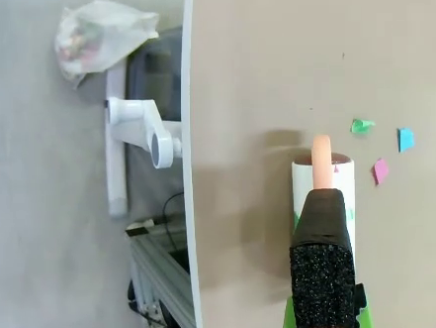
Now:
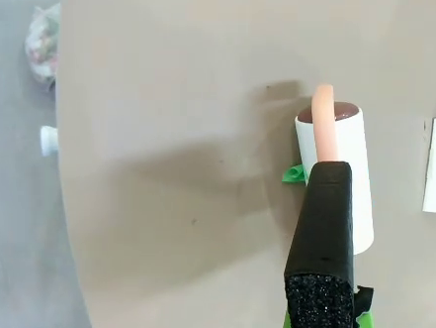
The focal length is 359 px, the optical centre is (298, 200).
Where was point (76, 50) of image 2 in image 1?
[207, 7]
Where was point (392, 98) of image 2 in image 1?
[427, 77]
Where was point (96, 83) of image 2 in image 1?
[222, 35]
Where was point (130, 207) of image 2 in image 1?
[241, 139]
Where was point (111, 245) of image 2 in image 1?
[222, 171]
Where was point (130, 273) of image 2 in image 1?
[234, 199]
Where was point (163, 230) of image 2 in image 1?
[264, 163]
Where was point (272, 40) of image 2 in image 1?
[344, 21]
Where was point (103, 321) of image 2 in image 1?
[205, 245]
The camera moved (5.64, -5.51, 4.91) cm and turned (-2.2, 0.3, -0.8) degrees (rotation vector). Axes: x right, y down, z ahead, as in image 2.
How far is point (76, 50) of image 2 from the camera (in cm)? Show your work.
In image 1: (207, 7)
Lens distortion: too large to triangulate
Depth ≈ 14.8 cm
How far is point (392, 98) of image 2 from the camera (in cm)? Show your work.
In image 1: (427, 77)
Lens distortion: too large to triangulate
Depth ≈ 30.6 cm
